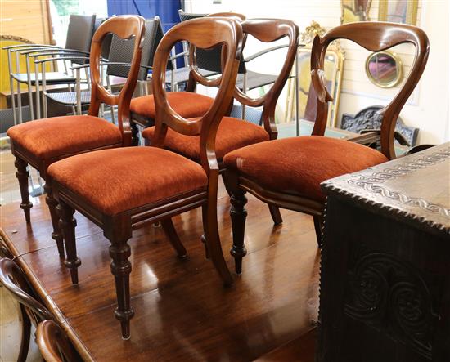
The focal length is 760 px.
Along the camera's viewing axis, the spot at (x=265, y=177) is 253cm out.
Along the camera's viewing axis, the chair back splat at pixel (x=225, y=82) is 252cm out.
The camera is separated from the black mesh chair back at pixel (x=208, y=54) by 417cm.
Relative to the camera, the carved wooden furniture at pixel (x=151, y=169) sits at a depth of 249cm.
